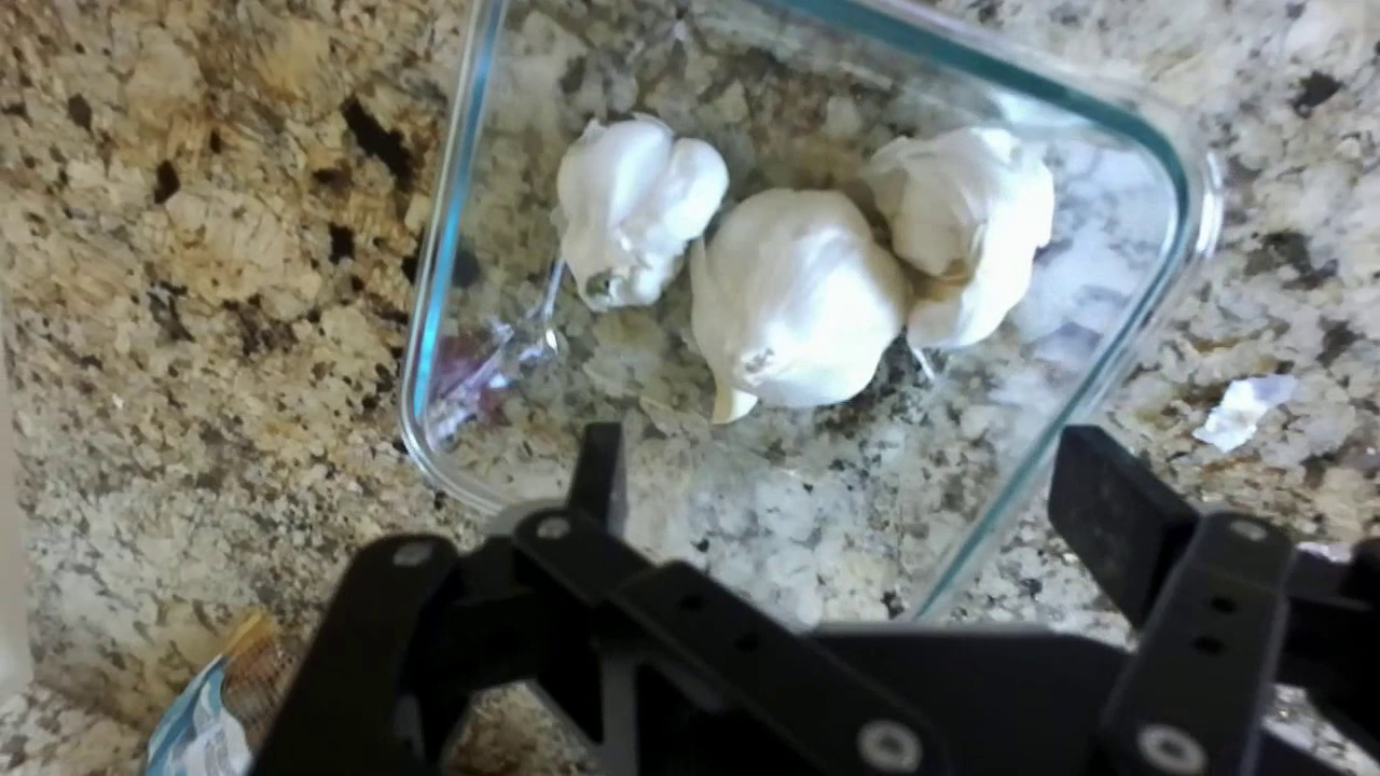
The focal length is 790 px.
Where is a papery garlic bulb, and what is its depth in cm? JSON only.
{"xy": [970, 231], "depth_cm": 18.7}
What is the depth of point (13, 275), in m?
0.320
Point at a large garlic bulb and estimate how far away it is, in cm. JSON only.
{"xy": [798, 296], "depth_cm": 19.8}
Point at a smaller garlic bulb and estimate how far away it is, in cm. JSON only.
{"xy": [636, 210], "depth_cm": 21.8}
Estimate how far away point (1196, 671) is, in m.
0.080
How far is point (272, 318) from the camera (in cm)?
30.0
